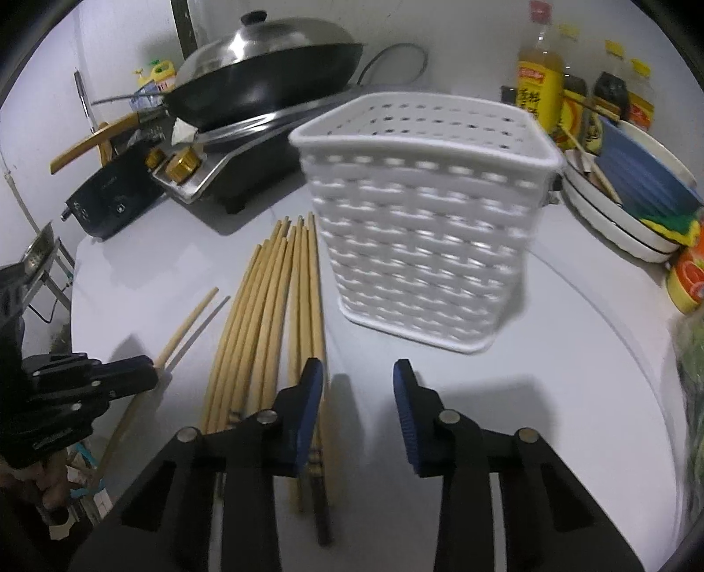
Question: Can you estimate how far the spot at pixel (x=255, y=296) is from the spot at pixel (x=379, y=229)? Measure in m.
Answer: Approximately 0.126 m.

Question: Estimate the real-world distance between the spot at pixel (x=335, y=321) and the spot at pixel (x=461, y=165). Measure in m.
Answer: About 0.128 m.

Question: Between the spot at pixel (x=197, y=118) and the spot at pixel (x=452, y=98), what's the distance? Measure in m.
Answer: Just about 0.325 m.

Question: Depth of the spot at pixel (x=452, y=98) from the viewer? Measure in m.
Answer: Roughly 0.122 m from the viewpoint.

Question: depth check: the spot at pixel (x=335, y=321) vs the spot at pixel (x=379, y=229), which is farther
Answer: Farther: the spot at pixel (x=335, y=321)

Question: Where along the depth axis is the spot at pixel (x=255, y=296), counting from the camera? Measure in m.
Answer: Around 0.195 m.

